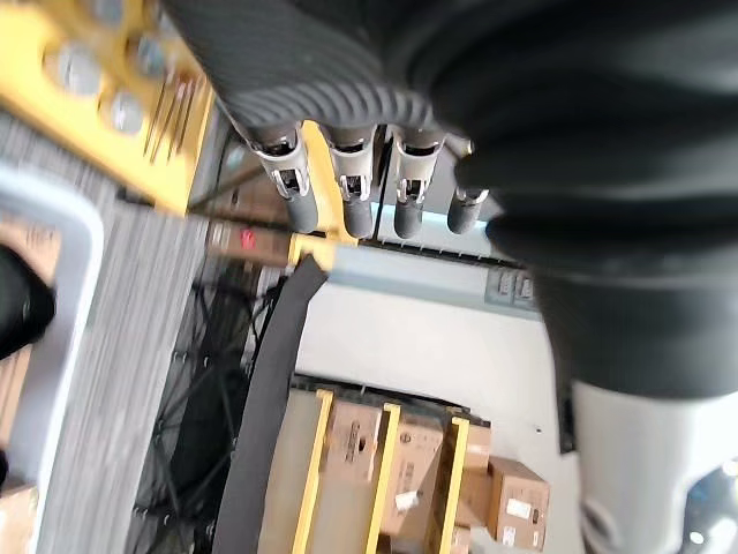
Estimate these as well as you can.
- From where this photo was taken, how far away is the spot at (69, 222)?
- Approx. 13.5 inches.
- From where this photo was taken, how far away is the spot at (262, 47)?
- Approx. 2.7 inches.
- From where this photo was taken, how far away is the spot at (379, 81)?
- Approx. 2.9 inches.
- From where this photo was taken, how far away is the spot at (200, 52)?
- Approx. 2.8 inches.
